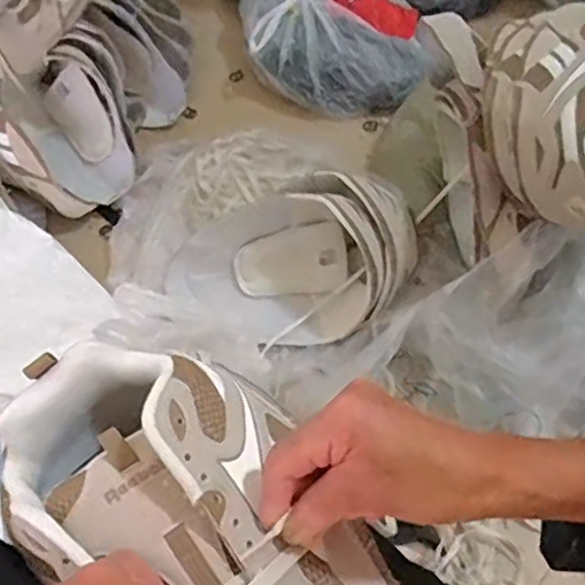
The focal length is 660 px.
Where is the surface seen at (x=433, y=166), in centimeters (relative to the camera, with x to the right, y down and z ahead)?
(17.8, -15.9, 83.2)

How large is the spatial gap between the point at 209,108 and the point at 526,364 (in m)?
0.58

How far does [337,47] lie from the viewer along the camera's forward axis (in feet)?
3.05

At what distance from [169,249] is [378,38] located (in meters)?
0.42

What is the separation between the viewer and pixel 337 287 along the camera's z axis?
793 mm

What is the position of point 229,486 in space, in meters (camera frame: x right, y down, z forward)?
(-0.030, 0.093, 0.316)

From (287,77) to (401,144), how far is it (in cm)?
19.5

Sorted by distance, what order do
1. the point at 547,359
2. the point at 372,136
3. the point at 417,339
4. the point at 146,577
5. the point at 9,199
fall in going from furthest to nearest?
1. the point at 372,136
2. the point at 9,199
3. the point at 417,339
4. the point at 547,359
5. the point at 146,577

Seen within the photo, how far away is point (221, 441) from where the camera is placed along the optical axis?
329mm

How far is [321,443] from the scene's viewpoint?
293mm

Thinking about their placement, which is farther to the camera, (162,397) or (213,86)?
(213,86)

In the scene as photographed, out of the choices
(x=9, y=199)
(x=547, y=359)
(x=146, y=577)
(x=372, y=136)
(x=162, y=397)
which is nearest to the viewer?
(x=146, y=577)

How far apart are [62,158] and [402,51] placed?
19.44 inches

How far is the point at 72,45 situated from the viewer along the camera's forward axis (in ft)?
2.82

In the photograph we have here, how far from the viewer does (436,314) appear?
700 mm

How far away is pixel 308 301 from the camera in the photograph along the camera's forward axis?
79.7cm

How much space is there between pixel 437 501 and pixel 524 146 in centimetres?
41.5

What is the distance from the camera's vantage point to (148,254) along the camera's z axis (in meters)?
0.83

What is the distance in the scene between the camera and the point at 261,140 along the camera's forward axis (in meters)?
0.87

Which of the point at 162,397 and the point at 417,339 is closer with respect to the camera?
the point at 162,397

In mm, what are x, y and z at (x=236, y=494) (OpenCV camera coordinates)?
(-27, 97, 316)

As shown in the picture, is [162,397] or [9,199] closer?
[162,397]

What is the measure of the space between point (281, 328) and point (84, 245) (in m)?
0.30
